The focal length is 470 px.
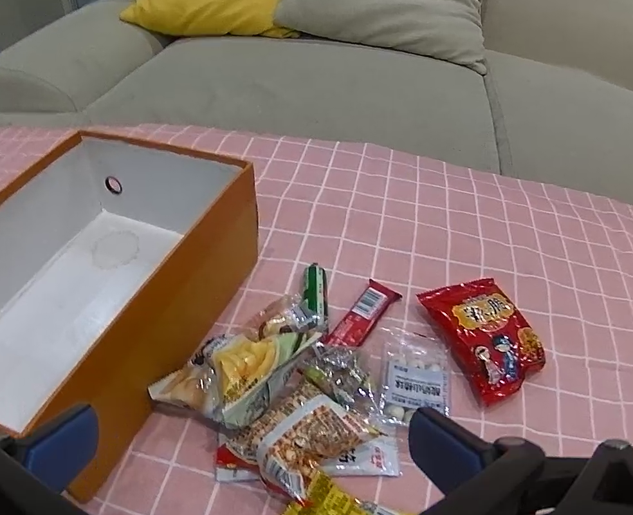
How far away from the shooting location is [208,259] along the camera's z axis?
1.242 feet

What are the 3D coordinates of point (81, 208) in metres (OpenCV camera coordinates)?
(-0.262, -0.059, 0.497)

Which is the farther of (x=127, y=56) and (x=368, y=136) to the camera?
(x=127, y=56)

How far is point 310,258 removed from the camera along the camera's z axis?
1.616 feet

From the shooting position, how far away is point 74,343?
399 millimetres

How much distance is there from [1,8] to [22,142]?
2082 millimetres

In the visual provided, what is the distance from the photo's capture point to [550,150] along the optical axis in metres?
0.72

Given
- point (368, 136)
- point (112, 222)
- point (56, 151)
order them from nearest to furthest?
point (56, 151) < point (112, 222) < point (368, 136)

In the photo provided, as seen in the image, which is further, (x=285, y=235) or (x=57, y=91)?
(x=57, y=91)

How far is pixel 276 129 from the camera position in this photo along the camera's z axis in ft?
2.30

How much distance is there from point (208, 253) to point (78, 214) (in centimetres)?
22.2

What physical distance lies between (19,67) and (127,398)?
0.81 m

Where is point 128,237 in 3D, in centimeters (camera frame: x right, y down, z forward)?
(-20.5, -2.4, 50.2)

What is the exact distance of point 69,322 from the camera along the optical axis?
0.41 m

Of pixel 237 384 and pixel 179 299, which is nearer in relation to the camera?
pixel 237 384

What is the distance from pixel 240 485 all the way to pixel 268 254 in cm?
24.3

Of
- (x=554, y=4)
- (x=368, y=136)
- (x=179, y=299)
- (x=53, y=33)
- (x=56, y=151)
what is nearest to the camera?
(x=179, y=299)

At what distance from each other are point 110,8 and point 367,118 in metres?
0.76

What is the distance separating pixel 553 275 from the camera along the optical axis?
19.56 inches

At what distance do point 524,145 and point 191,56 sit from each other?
0.65 meters

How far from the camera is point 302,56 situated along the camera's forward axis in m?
0.87

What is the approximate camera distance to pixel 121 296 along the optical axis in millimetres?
443

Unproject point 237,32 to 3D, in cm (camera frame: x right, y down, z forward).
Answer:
(-15.8, -49.4, 96.6)
